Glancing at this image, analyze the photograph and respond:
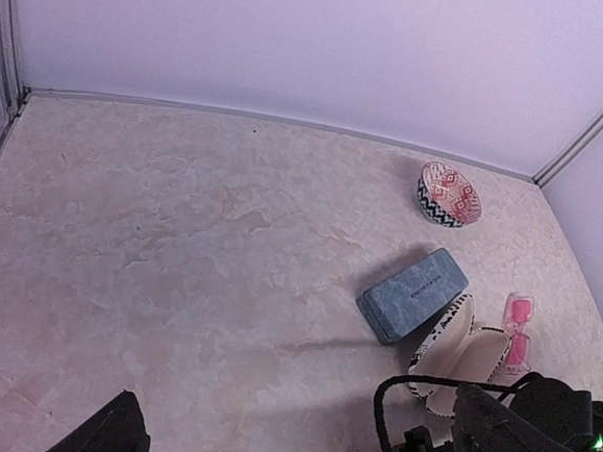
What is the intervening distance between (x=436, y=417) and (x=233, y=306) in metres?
0.262

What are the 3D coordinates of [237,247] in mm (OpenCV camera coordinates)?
(-71, 24, 405)

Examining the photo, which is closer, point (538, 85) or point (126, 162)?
point (126, 162)

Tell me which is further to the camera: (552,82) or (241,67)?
(552,82)

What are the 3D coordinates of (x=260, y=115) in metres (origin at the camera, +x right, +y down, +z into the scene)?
(-0.064, -0.175, 0.562)

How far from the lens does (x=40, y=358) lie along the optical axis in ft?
0.843

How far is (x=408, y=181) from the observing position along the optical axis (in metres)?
0.598

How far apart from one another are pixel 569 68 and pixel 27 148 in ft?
3.063

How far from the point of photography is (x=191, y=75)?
48.7cm

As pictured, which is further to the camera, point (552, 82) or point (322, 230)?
point (552, 82)

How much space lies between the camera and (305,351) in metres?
0.362

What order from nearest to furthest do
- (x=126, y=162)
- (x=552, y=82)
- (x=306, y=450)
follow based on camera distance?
(x=306, y=450) < (x=126, y=162) < (x=552, y=82)

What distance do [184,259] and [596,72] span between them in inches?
34.31

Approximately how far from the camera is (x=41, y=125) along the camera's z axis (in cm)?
39.3

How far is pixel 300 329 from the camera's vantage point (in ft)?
1.231

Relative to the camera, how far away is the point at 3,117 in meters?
0.382

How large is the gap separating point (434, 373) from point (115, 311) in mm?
354

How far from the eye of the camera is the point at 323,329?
38.5 centimetres

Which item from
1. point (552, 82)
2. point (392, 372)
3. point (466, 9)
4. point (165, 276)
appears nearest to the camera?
point (165, 276)

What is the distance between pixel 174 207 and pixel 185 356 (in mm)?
171

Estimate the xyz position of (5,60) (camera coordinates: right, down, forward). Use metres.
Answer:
(-0.394, -0.224, 0.344)

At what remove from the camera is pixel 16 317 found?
0.874 ft

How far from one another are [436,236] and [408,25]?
323mm
